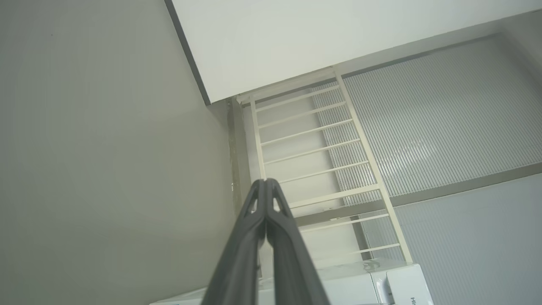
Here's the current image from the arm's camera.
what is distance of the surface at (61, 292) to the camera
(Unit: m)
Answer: It's 0.411 meters away.
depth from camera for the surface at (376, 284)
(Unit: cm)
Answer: Somewhere near 46.4 centimeters.
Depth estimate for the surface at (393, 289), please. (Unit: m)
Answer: About 0.453 meters.
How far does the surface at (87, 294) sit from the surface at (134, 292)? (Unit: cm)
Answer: Roughly 14.3 centimeters.
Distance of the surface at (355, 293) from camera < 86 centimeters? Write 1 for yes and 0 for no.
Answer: 1
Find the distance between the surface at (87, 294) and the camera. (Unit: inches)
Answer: It's 18.0 inches away.
